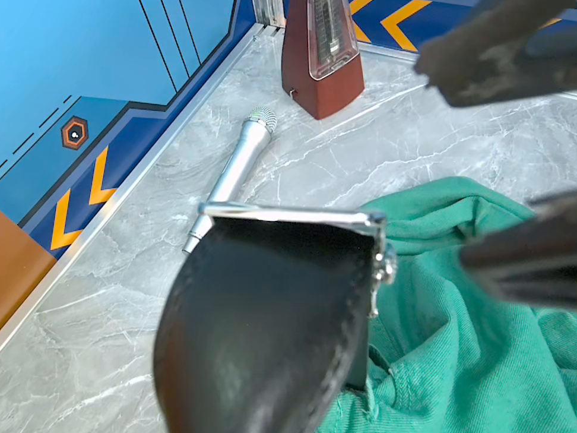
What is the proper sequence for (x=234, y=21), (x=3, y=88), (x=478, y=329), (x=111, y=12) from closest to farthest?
(x=478, y=329) → (x=3, y=88) → (x=111, y=12) → (x=234, y=21)

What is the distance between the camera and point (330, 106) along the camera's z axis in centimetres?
61.1

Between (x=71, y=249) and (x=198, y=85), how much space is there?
0.35 metres

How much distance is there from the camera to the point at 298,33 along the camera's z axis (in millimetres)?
548

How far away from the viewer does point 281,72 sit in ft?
2.10

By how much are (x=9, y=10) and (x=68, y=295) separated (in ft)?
1.11

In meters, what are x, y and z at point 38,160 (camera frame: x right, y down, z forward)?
(-0.327, -0.068, 0.473)

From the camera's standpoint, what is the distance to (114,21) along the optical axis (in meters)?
0.50

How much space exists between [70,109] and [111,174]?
13.0 cm

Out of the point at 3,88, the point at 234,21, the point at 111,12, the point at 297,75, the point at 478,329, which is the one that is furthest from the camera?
the point at 234,21

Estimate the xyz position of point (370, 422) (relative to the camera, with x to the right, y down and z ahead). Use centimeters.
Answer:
(5.5, 13.5, 30.7)

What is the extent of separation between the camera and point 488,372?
343mm

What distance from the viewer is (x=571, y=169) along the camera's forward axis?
1.772ft

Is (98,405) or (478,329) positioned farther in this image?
(98,405)

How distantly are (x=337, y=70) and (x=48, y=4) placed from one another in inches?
15.11

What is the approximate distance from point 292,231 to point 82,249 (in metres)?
0.55

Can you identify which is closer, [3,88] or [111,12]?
[3,88]

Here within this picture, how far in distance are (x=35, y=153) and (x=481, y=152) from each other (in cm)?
57.9

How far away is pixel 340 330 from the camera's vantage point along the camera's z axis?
0.07 m

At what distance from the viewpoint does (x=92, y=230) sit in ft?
1.83

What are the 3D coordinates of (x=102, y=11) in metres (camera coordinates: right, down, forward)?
(-0.247, -0.255, 0.480)

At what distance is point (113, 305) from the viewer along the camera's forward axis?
1.628 feet

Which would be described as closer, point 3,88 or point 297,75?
point 3,88
